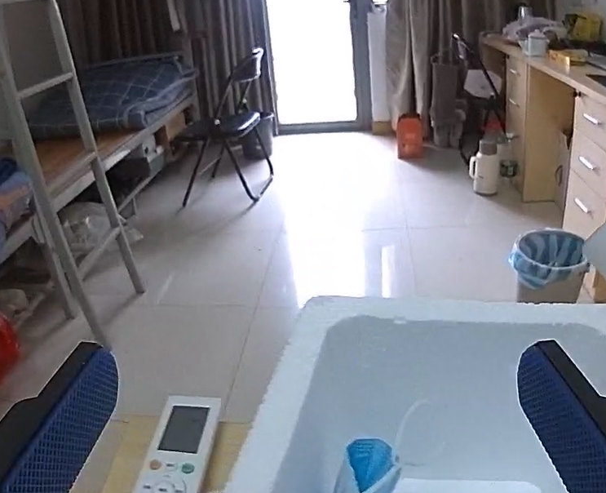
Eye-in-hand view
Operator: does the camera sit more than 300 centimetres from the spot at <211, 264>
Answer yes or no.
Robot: No
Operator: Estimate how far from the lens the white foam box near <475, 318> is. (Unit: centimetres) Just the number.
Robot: 24.4
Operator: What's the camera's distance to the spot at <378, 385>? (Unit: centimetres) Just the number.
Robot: 26.2
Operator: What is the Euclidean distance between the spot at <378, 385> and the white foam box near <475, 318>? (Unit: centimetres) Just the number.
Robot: 6.3
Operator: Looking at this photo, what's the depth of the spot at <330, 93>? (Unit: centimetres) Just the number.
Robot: 353.4
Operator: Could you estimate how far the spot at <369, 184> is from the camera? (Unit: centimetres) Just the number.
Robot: 272.0
